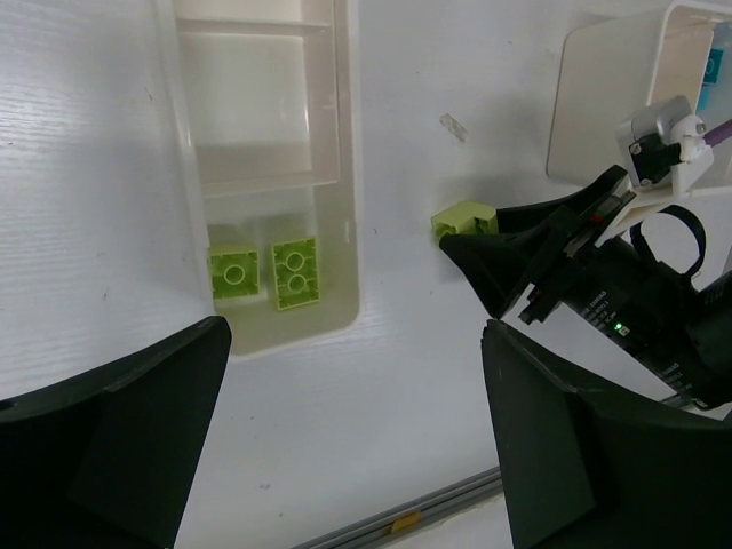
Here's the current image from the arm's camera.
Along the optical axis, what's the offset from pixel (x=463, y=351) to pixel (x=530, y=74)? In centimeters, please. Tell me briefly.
Approximately -7.0 cm.

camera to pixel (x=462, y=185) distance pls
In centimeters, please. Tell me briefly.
Roughly 38.1 cm from the viewpoint.

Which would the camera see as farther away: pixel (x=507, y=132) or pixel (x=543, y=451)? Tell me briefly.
Probably pixel (x=507, y=132).

